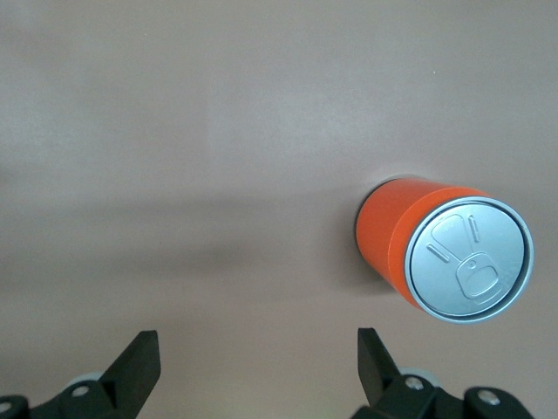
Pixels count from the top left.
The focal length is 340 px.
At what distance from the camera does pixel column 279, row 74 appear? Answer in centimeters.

Roughly 56.9 cm.

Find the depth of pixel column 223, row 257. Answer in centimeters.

That's 61.8 cm.

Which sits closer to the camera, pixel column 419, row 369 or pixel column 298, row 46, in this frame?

The nearer one is pixel column 298, row 46.

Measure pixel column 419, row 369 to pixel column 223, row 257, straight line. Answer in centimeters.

roughly 45.1 cm

